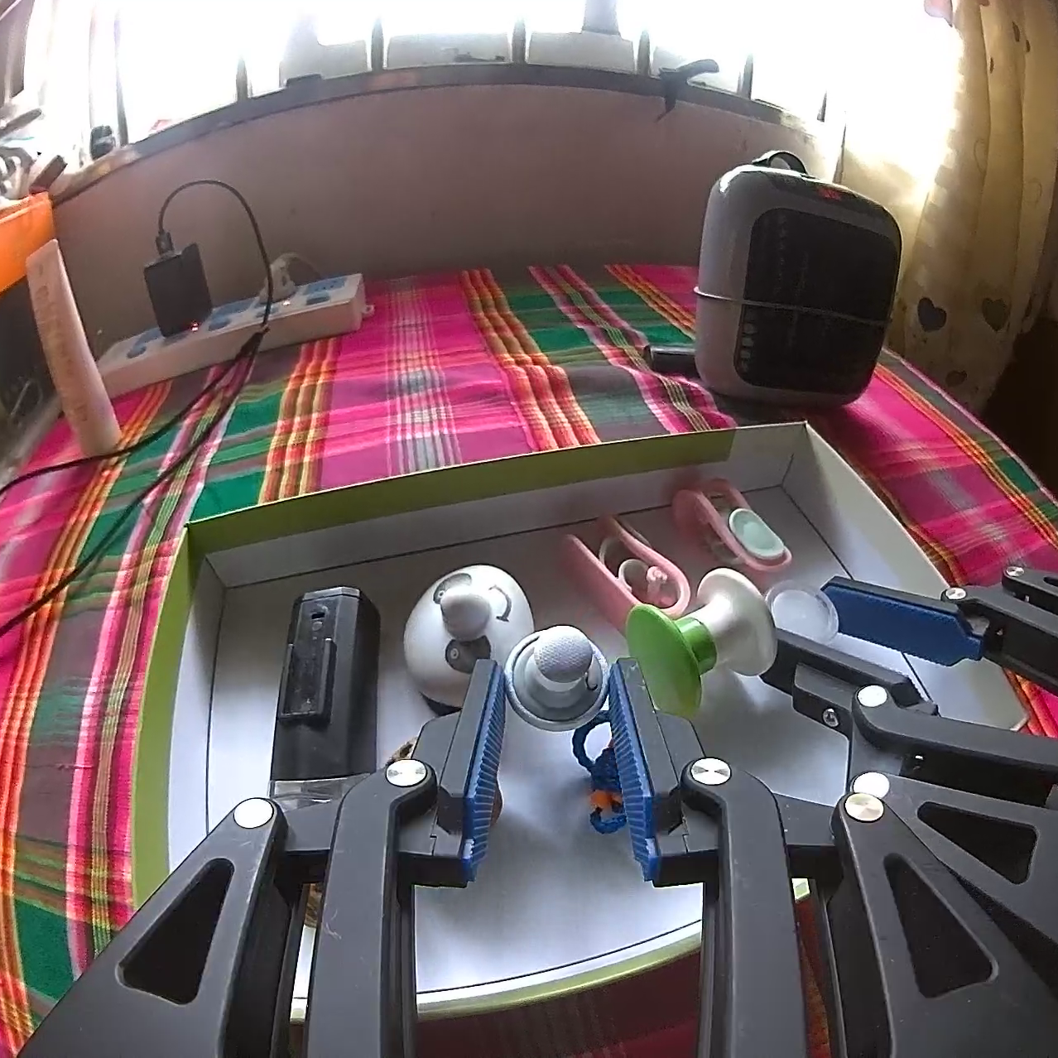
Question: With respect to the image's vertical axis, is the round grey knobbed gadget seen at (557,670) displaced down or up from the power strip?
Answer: down

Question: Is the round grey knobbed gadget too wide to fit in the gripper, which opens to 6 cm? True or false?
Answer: false

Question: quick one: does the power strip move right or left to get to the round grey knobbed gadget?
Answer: right

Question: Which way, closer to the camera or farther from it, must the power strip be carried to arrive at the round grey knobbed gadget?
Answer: closer

